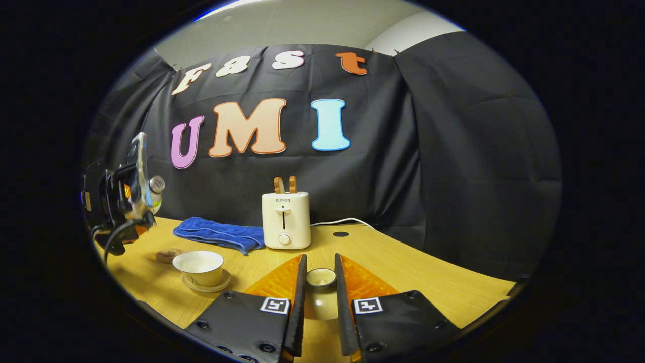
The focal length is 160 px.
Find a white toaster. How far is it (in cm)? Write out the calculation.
Pixel: (283, 219)
Endpoints: (262, 222), (310, 220)
Size in pixels = √((310 - 262)² + (222 - 220)²) = 48 px
True size ≈ 13.0 cm
Distance = focal length · true size / size in pixels = 160 · 13.0 / 48 = 43.3 cm
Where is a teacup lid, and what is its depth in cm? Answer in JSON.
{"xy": [321, 297], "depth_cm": 9.3}
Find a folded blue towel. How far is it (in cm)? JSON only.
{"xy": [218, 235], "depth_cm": 39.8}
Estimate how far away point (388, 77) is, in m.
0.706
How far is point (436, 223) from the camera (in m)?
0.571
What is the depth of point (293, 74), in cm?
71.3
